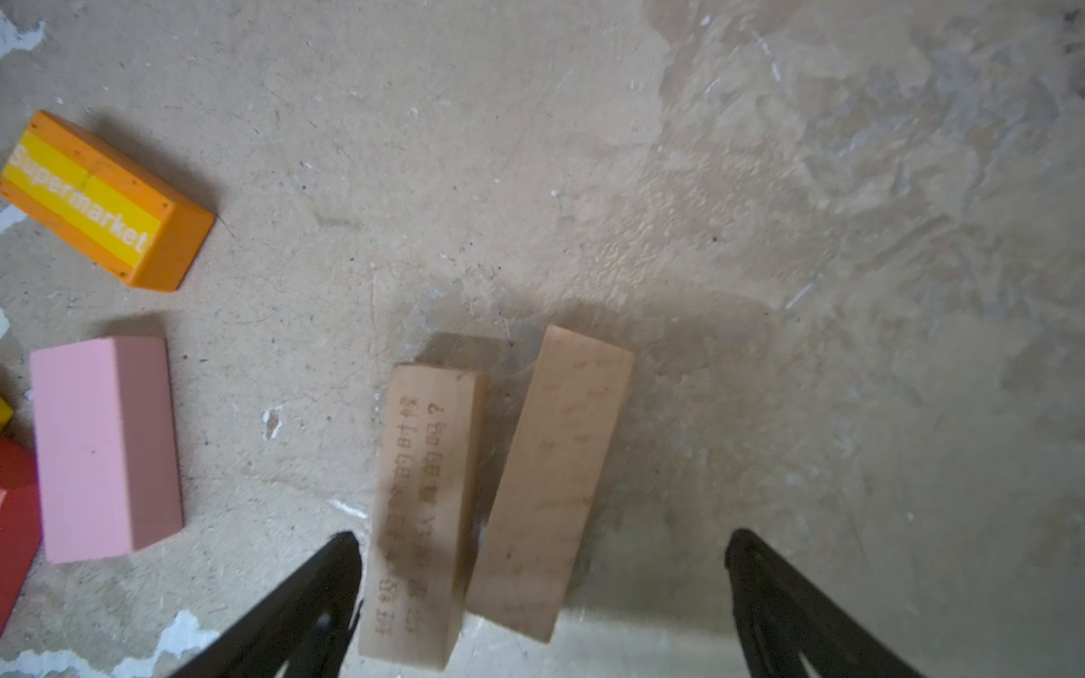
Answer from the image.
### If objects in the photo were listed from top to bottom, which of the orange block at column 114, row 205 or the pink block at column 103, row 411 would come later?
the pink block

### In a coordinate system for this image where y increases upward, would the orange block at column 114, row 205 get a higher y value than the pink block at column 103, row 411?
yes

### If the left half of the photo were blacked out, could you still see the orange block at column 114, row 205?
no

